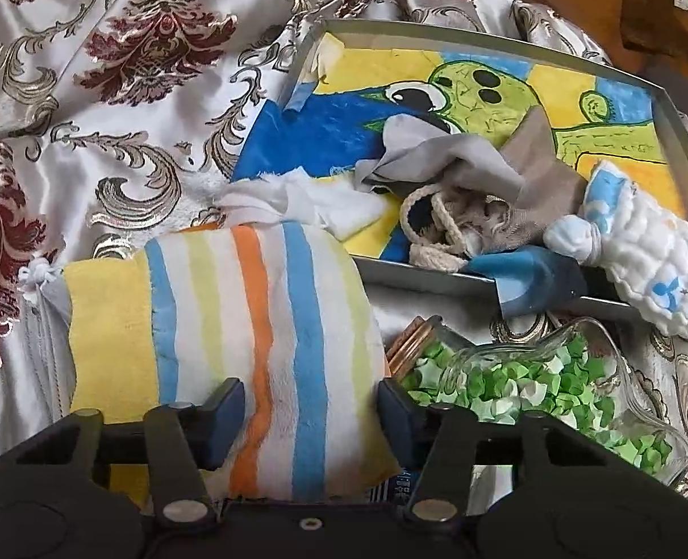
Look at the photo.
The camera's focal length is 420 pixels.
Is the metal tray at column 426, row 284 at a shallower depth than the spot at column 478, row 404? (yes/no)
no
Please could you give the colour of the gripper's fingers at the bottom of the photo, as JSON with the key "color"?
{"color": "black"}
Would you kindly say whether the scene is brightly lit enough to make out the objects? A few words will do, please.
Yes, it's well lit
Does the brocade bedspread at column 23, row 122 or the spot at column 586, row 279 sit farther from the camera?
the brocade bedspread at column 23, row 122
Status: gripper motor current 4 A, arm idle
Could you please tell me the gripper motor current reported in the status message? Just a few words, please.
It is 4 A
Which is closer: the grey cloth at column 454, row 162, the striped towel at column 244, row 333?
the striped towel
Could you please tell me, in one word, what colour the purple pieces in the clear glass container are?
Green
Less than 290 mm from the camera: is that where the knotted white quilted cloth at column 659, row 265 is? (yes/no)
yes
